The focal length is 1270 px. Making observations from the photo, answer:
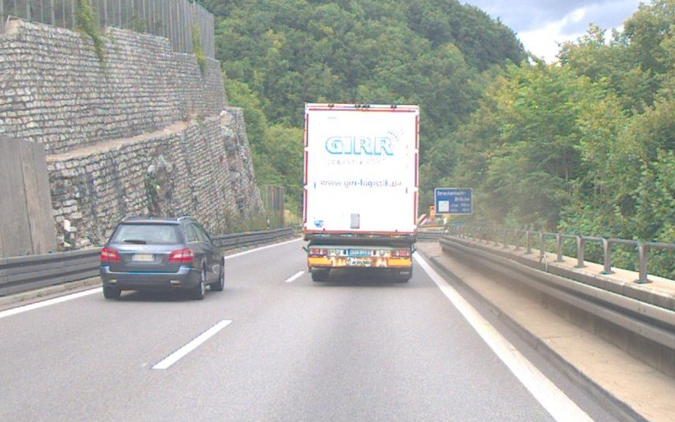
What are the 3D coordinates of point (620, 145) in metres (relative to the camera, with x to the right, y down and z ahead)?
(7.72, -1.71, 34.52)

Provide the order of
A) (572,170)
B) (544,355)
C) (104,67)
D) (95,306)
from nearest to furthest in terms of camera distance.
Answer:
(544,355) → (95,306) → (104,67) → (572,170)

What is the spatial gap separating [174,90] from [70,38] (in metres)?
19.7

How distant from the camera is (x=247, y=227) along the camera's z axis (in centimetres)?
6626

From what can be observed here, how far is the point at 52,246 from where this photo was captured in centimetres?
2789

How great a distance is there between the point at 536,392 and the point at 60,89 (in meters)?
26.0

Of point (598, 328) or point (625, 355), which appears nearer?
point (625, 355)

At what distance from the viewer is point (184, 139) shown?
51.3 metres

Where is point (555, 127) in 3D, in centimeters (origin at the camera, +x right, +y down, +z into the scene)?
(859, -313, 4992)

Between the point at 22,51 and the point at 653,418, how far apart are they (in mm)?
25545

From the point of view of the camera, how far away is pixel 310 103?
90.3ft

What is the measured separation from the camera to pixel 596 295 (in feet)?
48.7

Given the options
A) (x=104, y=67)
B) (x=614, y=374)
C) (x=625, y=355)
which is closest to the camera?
(x=614, y=374)

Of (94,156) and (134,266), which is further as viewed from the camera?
(94,156)

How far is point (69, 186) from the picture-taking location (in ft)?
103

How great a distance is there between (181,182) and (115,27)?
616cm

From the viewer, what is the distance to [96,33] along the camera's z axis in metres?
41.4

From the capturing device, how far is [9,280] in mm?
22914

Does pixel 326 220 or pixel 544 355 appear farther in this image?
pixel 326 220

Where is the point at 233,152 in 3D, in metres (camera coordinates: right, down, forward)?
(-5.89, -3.18, 72.45)

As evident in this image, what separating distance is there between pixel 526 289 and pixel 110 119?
21428 millimetres

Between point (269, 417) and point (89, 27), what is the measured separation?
32.4 metres

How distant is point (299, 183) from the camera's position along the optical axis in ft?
90.1
